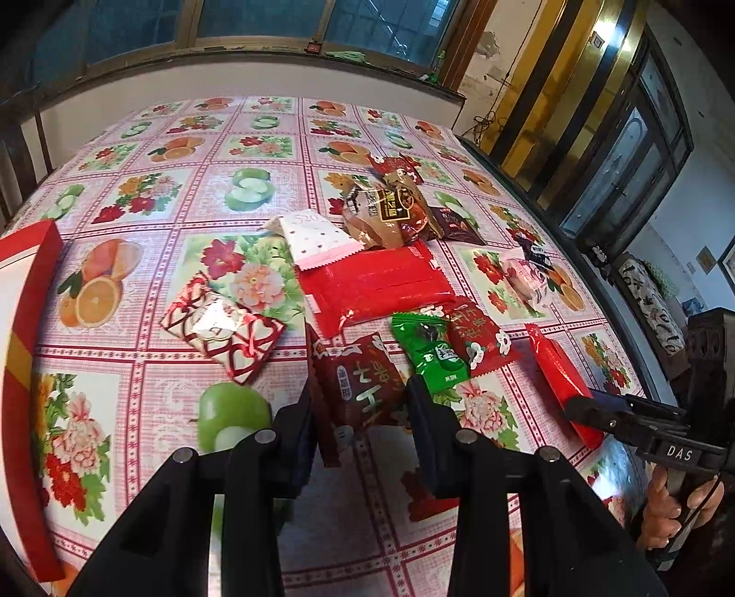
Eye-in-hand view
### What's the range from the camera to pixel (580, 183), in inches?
Maybe 65.2 inches.

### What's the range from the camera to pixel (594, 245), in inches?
Maybe 91.1 inches.

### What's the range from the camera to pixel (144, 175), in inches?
Maybe 8.7 inches.

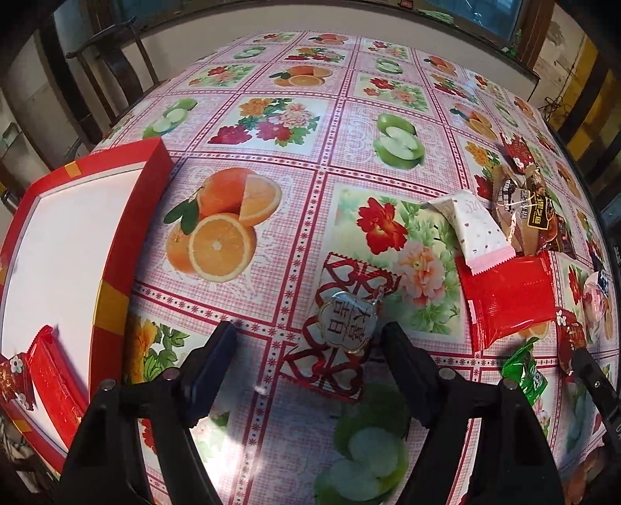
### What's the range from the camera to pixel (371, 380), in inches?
Maybe 4.4 inches.

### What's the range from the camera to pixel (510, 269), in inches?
Maybe 4.8 inches.

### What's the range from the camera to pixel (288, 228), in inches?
Maybe 5.8 inches.

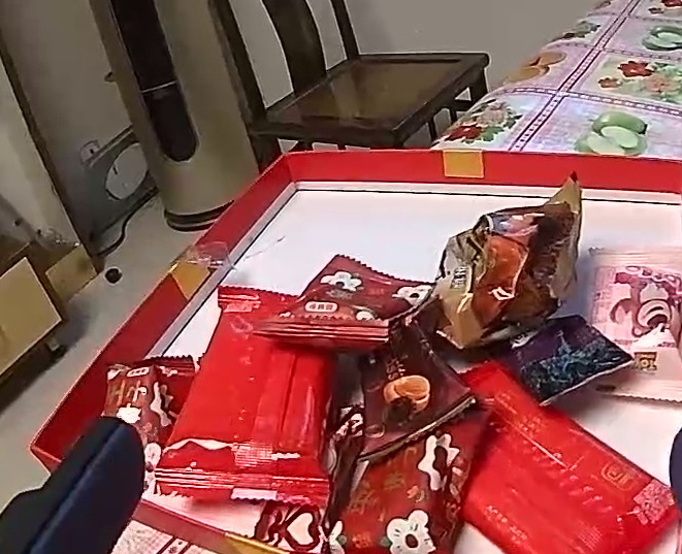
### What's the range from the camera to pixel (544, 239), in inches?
Maybe 9.4 inches.

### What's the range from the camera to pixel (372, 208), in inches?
Maybe 15.5 inches.

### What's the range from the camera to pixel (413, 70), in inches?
Maybe 57.1 inches.

